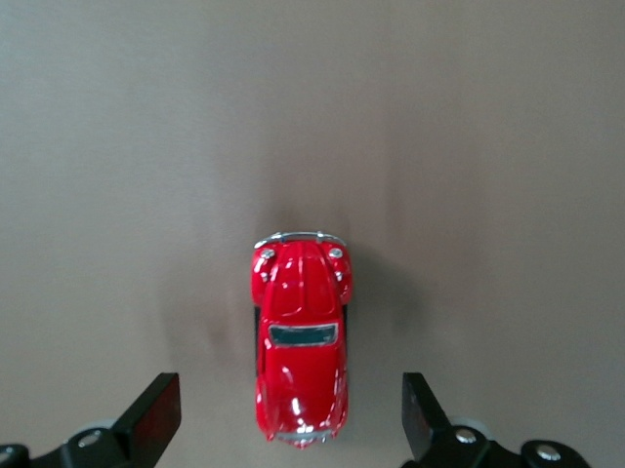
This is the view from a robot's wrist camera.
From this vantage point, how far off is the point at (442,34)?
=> 17.3 centimetres.
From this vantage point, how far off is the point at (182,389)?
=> 18.9 centimetres.
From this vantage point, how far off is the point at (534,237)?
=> 19.2 centimetres.
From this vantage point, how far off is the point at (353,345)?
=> 19.4 centimetres.
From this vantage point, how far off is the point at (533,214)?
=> 19.1 centimetres.
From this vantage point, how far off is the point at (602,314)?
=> 20.1 centimetres.
